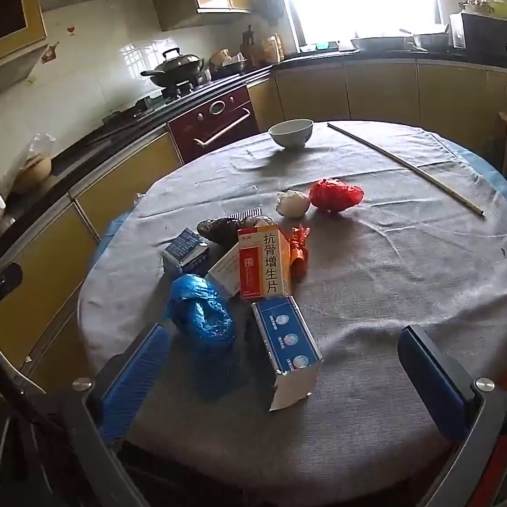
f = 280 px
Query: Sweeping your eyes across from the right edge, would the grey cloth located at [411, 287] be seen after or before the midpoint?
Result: before
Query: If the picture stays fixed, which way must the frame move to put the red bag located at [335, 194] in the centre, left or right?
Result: right
